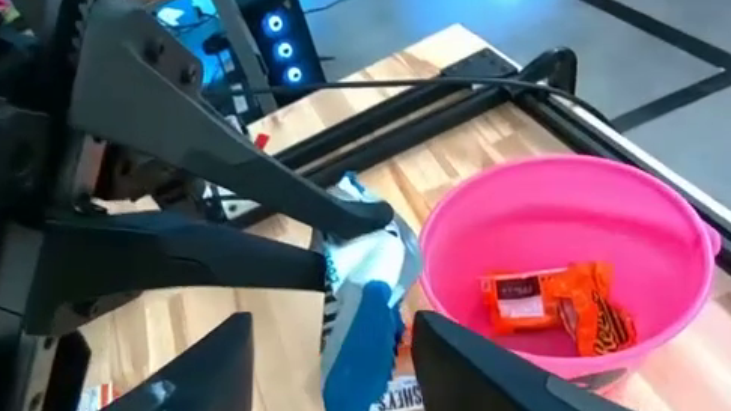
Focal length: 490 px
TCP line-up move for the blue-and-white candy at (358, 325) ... Right: 0mm and up: 11mm
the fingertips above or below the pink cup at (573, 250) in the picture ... Below
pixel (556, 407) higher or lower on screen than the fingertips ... Lower
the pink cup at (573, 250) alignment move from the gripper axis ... Right: 179mm and down: 61mm
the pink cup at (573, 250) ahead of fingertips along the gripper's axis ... 225mm
